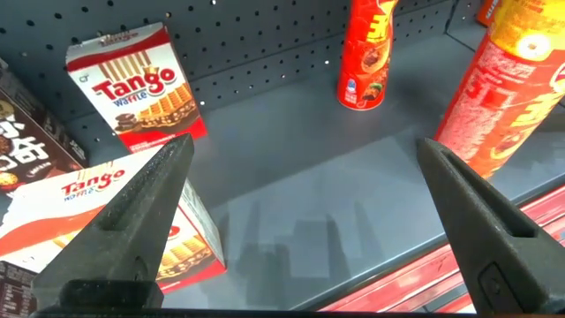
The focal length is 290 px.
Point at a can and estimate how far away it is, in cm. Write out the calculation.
Location: (367, 44)
Edges: (343, 50), (389, 57)
Size in pixels = sqrt((389 - 343)**2 + (57 - 50)**2) = 47 px
Real size ~ 5.4 cm
Distance from the camera = focal length * real size / size in pixels = 290 * 5.4 / 47 = 33.3 cm
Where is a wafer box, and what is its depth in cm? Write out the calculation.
Location: (124, 69)
Edges: (95, 107), (182, 73)
Size in pixels = sqrt((182 - 95)**2 + (107 - 73)**2) = 93 px
Real size ~ 9.6 cm
Distance from the camera = focal length * real size / size in pixels = 290 * 9.6 / 93 = 29.9 cm
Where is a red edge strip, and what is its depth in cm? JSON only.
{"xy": [393, 294], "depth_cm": 27.8}
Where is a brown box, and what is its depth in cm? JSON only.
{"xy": [41, 155], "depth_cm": 31.5}
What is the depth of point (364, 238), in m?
0.29
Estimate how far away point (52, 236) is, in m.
0.15
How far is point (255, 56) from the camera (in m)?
0.39
